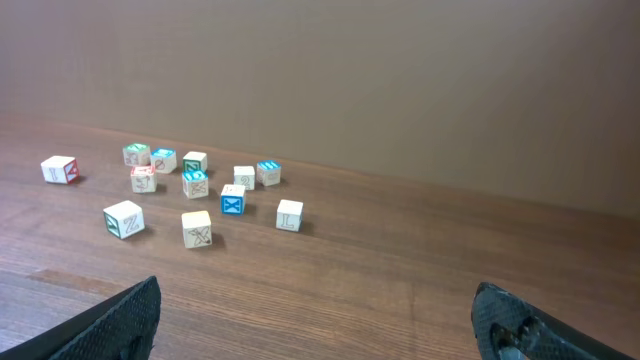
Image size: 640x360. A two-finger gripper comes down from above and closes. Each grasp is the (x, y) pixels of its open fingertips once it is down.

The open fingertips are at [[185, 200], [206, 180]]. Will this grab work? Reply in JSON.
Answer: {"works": true}

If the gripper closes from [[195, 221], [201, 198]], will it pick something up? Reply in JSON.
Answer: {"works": false, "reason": "misses"}

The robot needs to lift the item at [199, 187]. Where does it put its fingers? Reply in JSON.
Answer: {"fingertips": [[175, 188], [216, 188]]}

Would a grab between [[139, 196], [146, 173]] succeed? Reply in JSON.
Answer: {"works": true}

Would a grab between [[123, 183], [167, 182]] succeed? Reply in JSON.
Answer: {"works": true}

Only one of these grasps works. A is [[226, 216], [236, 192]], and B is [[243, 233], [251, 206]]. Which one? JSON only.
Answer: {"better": "A", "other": "slips"}

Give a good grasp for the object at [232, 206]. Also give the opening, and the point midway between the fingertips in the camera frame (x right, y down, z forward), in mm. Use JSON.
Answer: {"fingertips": [[215, 202], [252, 206]], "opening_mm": 52, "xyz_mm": [-117, 36, 458]}

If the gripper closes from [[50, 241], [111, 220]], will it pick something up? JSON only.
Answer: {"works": false, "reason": "finger_hits_object"}

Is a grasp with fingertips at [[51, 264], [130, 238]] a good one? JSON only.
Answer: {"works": false, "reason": "slips"}

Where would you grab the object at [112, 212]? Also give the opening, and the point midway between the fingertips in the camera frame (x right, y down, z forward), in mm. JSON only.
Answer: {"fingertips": [[91, 238], [158, 218]], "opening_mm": 73, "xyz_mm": [-226, 58, 383]}

